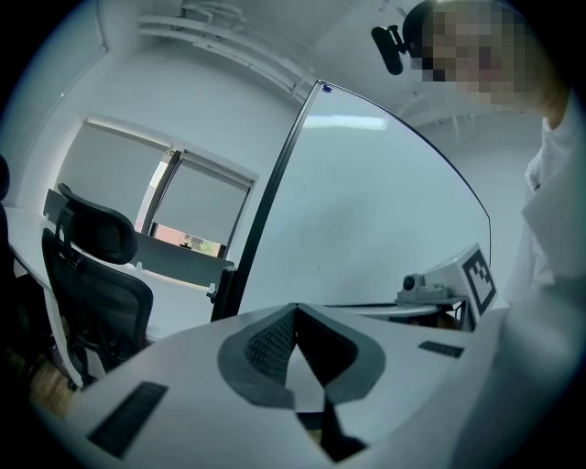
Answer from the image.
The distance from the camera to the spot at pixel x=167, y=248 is 30.0 in.
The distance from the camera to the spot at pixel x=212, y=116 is 34.4 in.
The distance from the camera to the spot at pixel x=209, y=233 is 44.1 in.
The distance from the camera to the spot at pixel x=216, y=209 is 44.8 in.
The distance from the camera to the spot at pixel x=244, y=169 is 43.2 in.
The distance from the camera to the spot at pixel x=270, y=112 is 45.1 in.
